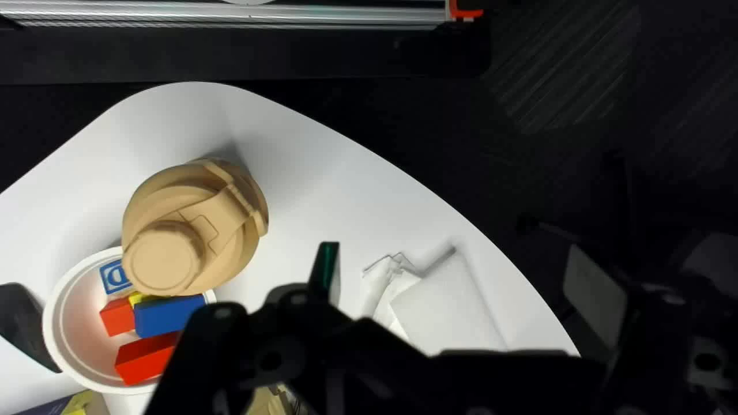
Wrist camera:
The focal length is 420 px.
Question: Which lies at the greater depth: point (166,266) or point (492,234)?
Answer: point (492,234)

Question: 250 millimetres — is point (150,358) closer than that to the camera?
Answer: No.

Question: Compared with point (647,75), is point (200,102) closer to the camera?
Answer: Yes.

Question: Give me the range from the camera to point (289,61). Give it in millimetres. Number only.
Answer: 485

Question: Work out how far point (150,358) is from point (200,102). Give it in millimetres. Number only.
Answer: 272

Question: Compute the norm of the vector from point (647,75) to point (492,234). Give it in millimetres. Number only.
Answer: 817

